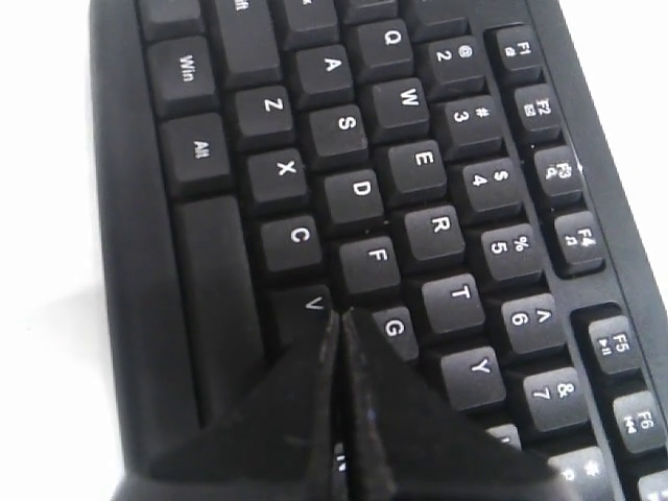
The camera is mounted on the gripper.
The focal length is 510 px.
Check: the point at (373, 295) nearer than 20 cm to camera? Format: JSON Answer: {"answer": true}
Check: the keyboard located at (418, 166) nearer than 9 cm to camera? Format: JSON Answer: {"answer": false}
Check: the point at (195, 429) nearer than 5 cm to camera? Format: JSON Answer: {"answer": false}
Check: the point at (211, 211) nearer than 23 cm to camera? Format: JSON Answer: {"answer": true}
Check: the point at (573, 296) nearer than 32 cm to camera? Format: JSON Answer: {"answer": true}
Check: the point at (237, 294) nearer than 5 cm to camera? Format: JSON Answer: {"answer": false}
